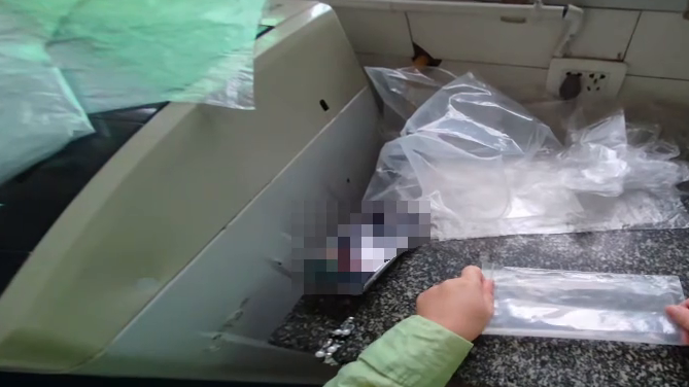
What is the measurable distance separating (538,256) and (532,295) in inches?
2.79

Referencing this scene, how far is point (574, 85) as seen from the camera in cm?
49.5

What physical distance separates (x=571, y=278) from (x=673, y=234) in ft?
0.591

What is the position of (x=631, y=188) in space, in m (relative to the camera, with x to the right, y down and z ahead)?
(0.386, -0.031, 0.371)

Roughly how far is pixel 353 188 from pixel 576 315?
1.385ft

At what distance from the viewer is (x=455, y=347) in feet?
0.765

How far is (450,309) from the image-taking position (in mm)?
258

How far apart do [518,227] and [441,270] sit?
0.422 feet

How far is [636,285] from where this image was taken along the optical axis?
23.9 cm

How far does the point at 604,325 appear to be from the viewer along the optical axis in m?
0.228

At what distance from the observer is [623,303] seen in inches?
9.49

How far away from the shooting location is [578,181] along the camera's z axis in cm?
36.2

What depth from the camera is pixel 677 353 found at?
0.185 meters

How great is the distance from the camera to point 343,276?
0.492 meters

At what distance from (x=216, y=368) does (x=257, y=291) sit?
0.375 feet

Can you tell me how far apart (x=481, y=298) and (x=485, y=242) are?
0.137 m

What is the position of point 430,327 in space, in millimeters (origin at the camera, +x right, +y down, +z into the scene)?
(59, 144, 250)

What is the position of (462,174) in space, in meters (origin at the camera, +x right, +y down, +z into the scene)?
(0.161, -0.044, 0.481)
